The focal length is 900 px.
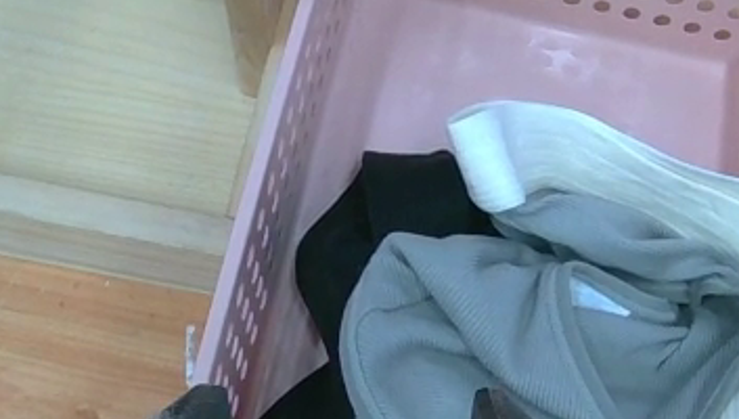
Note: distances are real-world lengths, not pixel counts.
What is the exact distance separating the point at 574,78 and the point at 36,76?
0.253 m

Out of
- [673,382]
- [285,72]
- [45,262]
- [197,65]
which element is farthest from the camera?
[197,65]

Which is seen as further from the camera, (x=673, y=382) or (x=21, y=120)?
(x=21, y=120)

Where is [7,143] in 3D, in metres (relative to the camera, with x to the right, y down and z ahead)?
(-0.161, -0.029, 0.406)

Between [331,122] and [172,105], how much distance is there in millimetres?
73

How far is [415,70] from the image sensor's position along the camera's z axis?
1.435ft

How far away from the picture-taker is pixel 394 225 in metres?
0.331

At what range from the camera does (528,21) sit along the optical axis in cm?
45.2

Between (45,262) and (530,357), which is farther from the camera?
(45,262)

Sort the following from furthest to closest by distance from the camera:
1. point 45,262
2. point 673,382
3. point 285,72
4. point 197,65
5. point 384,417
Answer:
point 197,65 → point 45,262 → point 285,72 → point 673,382 → point 384,417

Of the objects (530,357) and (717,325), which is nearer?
(530,357)

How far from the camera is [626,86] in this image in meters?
0.442

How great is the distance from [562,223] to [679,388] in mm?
71

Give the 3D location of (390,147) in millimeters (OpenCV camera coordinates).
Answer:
(10, -28, 420)

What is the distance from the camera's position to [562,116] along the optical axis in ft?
1.108

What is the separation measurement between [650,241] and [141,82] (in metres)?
0.238

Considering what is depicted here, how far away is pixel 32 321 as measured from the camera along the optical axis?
1.240 feet

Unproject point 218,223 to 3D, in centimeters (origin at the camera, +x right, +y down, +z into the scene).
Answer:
(-5.7, 0.6, 34.7)

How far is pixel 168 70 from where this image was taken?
16.78 inches

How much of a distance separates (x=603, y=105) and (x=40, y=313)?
10.81 inches

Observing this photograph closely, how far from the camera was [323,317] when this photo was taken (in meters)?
0.341

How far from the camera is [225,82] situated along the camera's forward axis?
426mm

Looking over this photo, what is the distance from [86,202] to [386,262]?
12.1 cm
